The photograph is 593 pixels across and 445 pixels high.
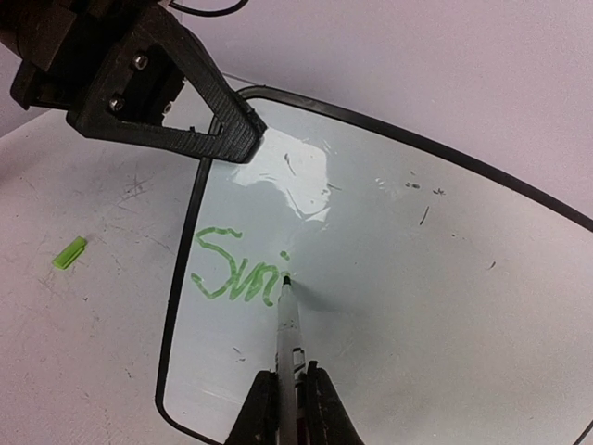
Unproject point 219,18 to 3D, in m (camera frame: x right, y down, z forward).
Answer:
(-0.162, -0.482, 0.623)

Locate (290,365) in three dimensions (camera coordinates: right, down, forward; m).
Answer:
(0.000, 0.042, 0.091)

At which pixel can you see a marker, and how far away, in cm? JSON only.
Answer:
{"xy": [288, 320], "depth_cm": 11.3}

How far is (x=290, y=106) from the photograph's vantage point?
12.5cm

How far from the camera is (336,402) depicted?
2.78 inches

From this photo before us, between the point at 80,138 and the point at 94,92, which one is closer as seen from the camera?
the point at 94,92

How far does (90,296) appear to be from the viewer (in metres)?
0.253

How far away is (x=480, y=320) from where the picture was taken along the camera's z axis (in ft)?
0.407

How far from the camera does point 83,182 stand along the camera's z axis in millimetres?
355

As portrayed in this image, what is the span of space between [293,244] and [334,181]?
0.102 feet

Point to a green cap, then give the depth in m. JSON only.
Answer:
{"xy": [69, 252], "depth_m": 0.272}

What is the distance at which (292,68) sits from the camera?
0.619 metres

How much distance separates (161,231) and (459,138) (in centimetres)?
52.4

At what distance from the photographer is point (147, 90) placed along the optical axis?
0.135 meters

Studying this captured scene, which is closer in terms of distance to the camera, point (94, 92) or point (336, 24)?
point (94, 92)

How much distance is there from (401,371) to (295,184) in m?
0.100

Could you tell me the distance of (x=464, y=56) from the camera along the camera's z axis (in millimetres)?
430

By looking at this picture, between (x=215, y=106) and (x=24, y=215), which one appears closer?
(x=215, y=106)

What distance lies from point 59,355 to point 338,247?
0.249m
